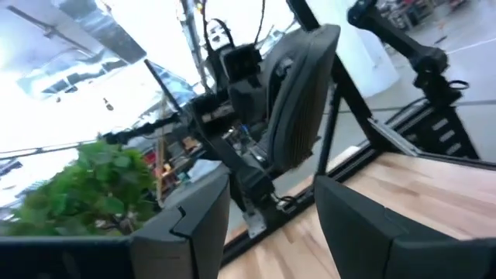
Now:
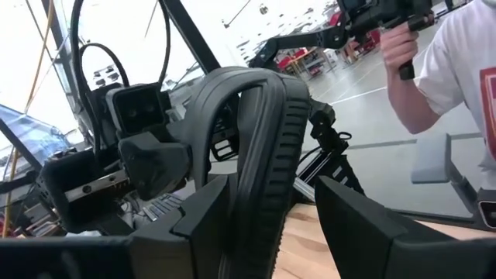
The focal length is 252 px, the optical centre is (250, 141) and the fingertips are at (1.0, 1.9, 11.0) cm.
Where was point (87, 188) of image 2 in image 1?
[212, 116]
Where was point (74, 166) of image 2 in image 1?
[204, 100]
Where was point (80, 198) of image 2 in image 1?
[209, 121]
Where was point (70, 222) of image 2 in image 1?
[205, 132]
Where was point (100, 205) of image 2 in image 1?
[219, 126]
